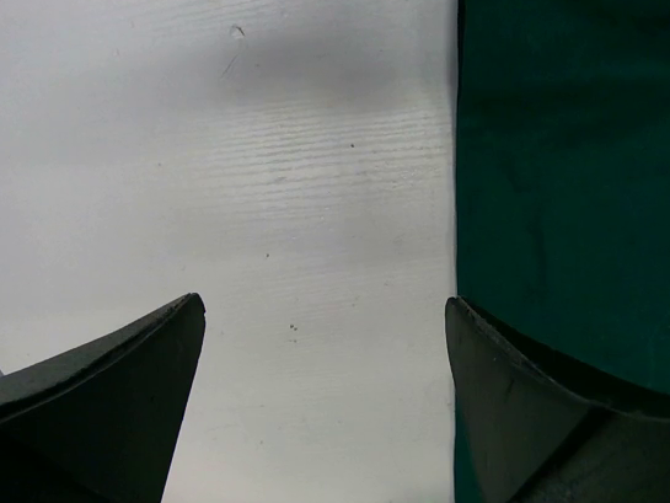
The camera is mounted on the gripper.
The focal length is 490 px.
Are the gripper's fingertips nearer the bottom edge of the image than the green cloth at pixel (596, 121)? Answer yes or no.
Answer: Yes.
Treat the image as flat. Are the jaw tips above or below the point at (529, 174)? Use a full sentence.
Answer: In the image, the jaw tips are below the point at (529, 174).
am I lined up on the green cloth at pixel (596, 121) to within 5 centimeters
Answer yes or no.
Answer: no
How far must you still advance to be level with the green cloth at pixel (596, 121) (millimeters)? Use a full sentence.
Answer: Ignoring sideways offset, the green cloth at pixel (596, 121) is ahead of the fingertips along the gripper's pointing direction by 102 millimeters.
